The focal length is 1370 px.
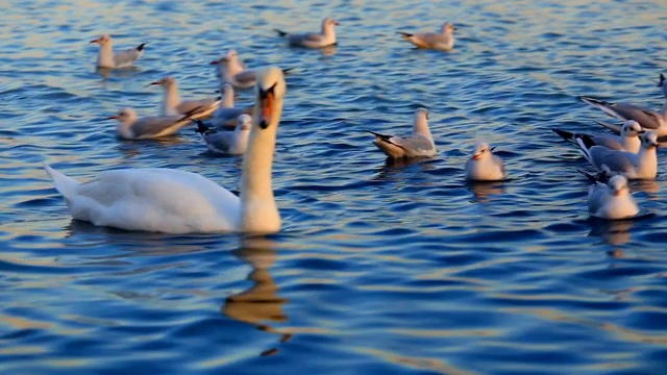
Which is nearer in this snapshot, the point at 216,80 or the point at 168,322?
the point at 168,322

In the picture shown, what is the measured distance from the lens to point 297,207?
11930 mm

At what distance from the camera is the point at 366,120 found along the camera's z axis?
17.0 meters

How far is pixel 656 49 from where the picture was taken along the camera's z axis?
72.4ft

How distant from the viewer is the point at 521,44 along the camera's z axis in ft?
75.6

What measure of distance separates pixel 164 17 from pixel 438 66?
763cm

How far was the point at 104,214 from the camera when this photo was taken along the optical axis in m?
11.0

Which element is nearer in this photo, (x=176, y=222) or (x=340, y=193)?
(x=176, y=222)

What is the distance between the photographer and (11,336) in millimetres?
8062

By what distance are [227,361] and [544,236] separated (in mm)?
3838

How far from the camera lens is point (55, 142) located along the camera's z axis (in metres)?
15.6

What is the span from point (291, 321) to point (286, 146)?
7090 millimetres

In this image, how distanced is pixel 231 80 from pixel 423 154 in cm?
625

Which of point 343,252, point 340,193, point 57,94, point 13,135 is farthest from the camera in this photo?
point 57,94

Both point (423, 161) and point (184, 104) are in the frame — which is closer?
point (423, 161)

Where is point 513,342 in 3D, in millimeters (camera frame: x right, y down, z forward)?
(1030, 887, 7852)

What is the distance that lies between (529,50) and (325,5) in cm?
774

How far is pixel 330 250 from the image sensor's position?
10.2m

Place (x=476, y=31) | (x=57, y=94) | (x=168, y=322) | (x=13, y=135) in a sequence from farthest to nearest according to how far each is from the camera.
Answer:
(x=476, y=31) → (x=57, y=94) → (x=13, y=135) → (x=168, y=322)

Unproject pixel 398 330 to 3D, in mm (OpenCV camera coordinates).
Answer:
(385, 846, 8094)

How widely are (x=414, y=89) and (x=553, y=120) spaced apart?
3.10 meters

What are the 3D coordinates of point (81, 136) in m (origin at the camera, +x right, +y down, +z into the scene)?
(-2.96, -0.59, 16.12)

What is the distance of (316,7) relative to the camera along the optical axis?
28.9m
